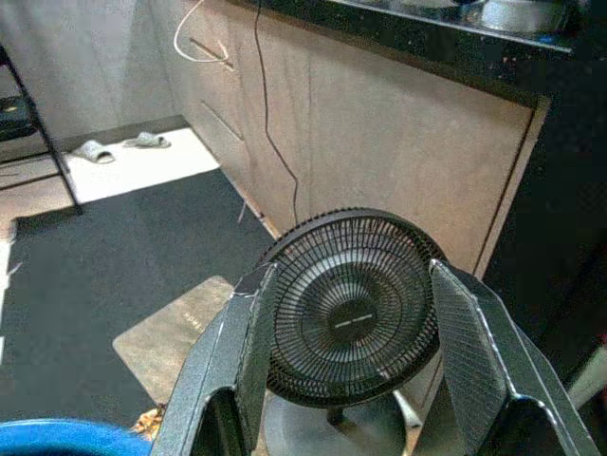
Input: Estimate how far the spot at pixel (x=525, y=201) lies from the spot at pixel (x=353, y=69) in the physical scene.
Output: 40.5 cm.
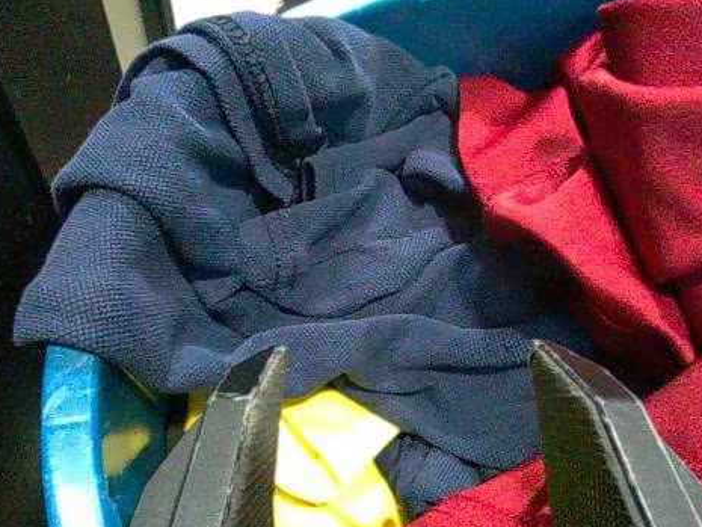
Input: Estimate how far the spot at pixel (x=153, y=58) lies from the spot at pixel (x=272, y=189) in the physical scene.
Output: 5.5 cm.
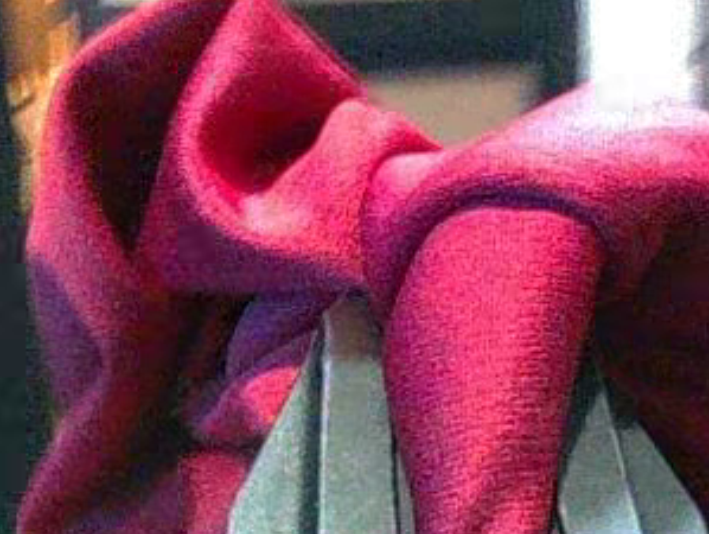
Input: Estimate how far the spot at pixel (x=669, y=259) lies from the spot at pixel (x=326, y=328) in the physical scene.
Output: 3.1 cm.
